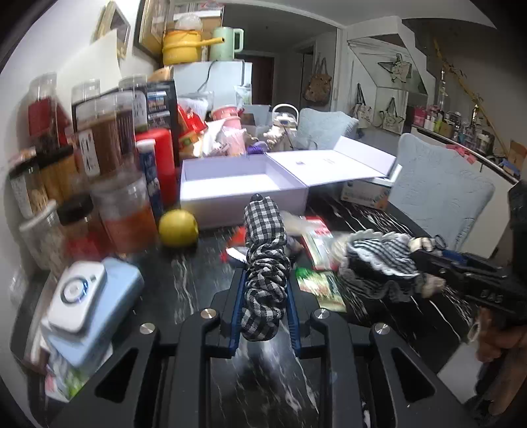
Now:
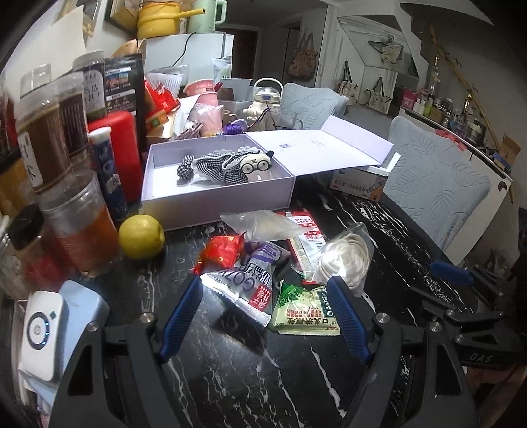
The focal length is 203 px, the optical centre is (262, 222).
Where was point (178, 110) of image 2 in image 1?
[206, 133]
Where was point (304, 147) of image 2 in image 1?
[317, 164]
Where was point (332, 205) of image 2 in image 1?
[342, 213]
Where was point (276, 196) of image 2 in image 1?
[292, 203]
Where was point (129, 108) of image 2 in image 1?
[166, 127]
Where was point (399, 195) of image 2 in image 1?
[410, 208]
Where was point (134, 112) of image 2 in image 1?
[170, 131]
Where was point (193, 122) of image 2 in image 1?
[220, 143]
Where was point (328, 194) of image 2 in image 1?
[339, 205]
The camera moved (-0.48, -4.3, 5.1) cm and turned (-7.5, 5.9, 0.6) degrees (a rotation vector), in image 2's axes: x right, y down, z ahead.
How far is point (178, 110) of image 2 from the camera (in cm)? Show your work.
Match in image 1: (206, 133)
Lens distortion: too large to triangulate
Depth by eye ≈ 43.3 cm
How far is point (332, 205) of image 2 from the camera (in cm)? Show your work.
Match in image 1: (342, 213)
Lens distortion: small
With the camera's turn undone = (342, 213) rotated by (7.5, -5.9, -0.6) degrees = (319, 186)
Disparity in y = 186 - 205 = -19 px
Pixels from centre = 186 - 222 = -36 px
Depth = (focal length * move down - pixels from centre * move ahead) / disparity = (203 * (-4.3) - (-36) * 5.1) / (-19) = (-872.9 - (-183.6)) / (-19) = -689.3 / (-19) = 36.3 cm
